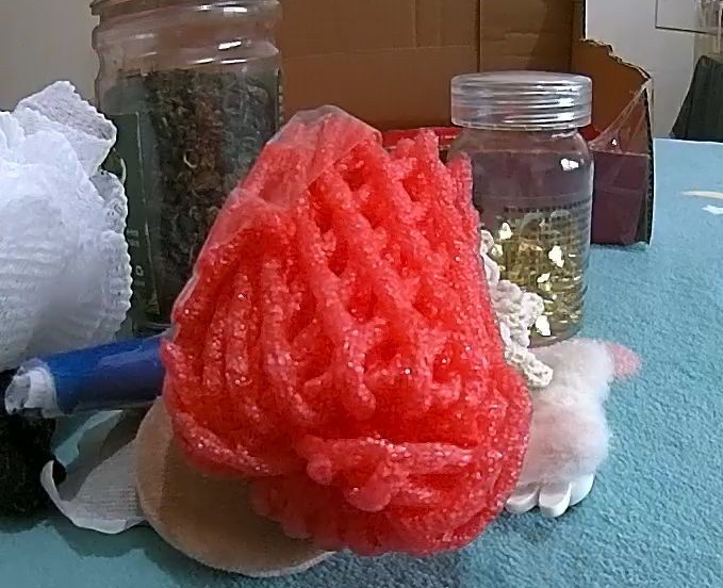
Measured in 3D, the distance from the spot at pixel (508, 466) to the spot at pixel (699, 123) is 52.9 inches.
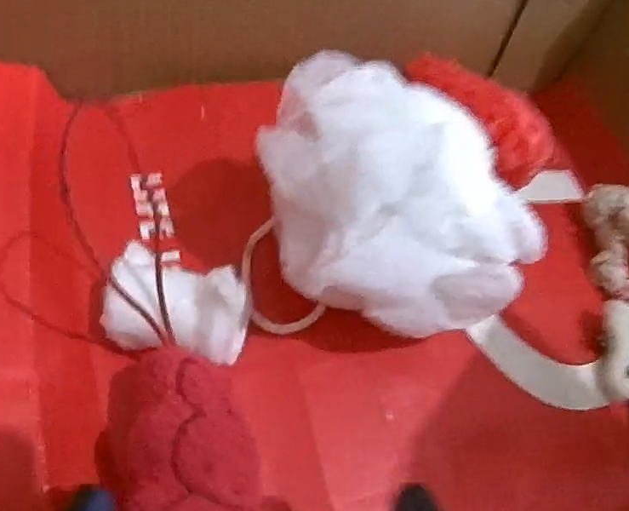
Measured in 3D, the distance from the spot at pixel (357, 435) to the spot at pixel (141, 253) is 3.7 inches.
